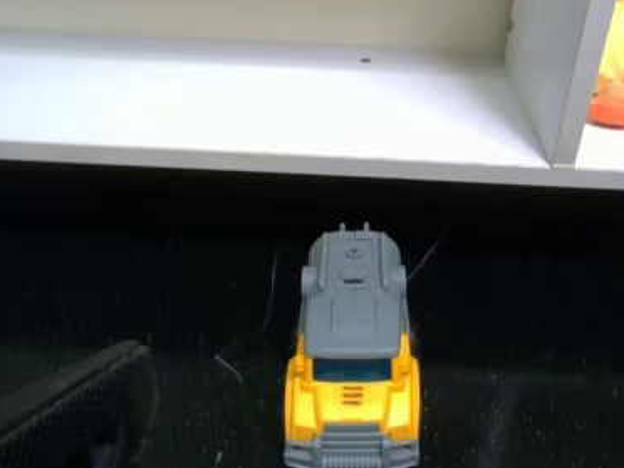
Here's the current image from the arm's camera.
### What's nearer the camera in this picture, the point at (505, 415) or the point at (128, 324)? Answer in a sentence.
Comparing the point at (505, 415) and the point at (128, 324), the smaller distance from the camera belongs to the point at (505, 415).

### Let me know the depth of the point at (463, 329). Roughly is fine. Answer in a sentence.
The picture puts the point at (463, 329) at a depth of 311 mm.

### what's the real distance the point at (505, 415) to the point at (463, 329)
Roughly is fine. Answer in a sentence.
The estimated distance from the point at (463, 329) to the point at (505, 415) is 61 mm.

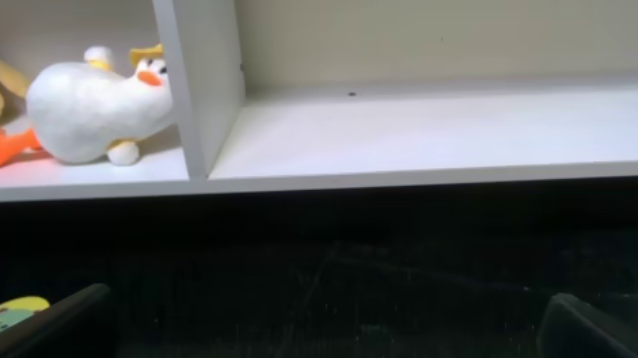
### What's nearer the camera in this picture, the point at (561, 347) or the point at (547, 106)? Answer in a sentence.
Comparing the point at (561, 347) and the point at (547, 106), the smaller distance from the camera belongs to the point at (561, 347).

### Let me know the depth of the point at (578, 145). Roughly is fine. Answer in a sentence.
The picture puts the point at (578, 145) at a depth of 323 mm.

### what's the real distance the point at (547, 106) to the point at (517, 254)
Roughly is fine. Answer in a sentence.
The estimated distance from the point at (517, 254) to the point at (547, 106) is 136 mm.

